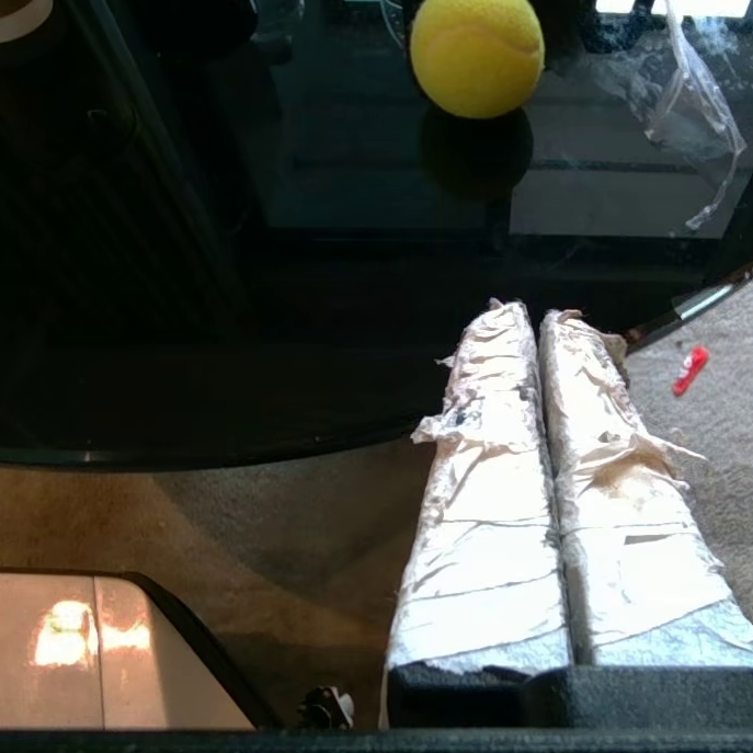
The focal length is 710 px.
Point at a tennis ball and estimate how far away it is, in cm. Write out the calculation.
Pixel: (478, 47)
Opposite edges: (409, 48), (545, 48)
Size in the image = 545 − 409 = 136 px
Actual size ≈ 6.5 cm
Depth = focal length × actual size / size in the image = 710 × 6.5 / 136 = 33.9 cm
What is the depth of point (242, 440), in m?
0.287
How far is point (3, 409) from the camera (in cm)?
28.9
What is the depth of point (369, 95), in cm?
37.8
